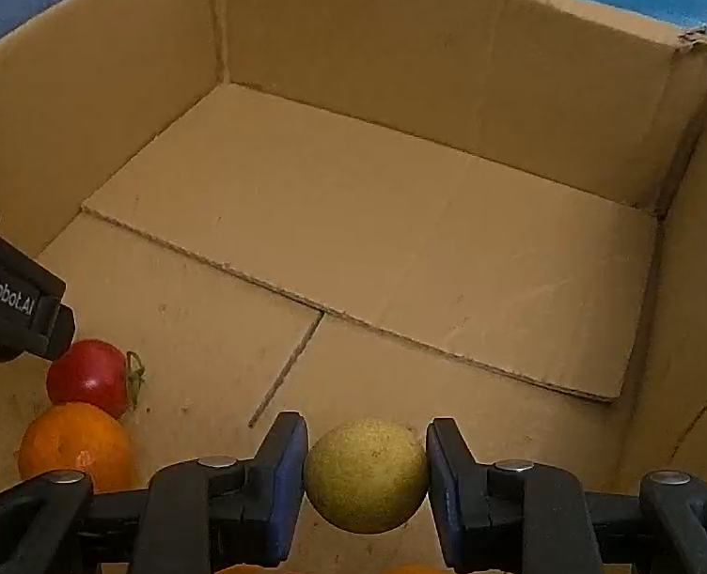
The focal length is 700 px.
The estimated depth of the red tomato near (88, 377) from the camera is 23 cm.
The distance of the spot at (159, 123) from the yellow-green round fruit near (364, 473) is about 29 cm.
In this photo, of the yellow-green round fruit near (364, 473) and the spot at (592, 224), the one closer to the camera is the yellow-green round fruit near (364, 473).
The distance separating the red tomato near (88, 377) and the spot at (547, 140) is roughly 24 cm.
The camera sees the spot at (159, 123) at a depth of 36 cm.
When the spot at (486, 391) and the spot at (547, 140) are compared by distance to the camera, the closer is the spot at (486, 391).
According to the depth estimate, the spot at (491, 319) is 29 cm from the camera.
